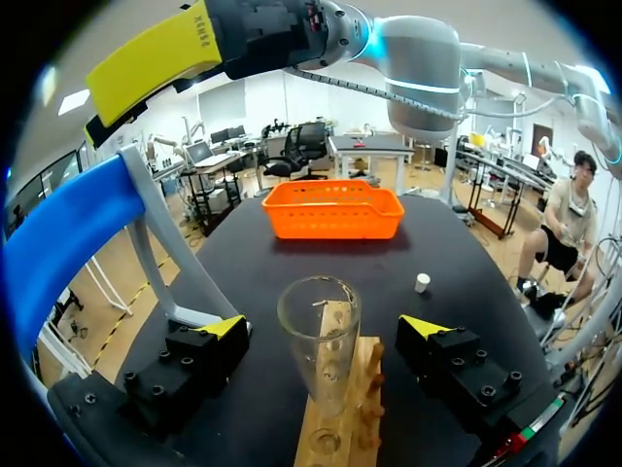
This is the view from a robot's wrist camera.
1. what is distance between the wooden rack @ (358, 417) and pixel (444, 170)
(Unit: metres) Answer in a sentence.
They're about 4.893 m apart.
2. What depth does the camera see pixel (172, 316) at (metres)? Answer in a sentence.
I'd say 0.264 m.
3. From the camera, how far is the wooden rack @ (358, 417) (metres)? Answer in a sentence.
It's about 0.153 m away.
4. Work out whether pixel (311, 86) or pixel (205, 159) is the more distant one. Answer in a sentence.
Pixel (311, 86) is further.
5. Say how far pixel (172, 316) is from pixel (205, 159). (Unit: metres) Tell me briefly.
Approximately 2.146 m.
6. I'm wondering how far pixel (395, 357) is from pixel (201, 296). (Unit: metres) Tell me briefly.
Around 0.328 m, point to point.
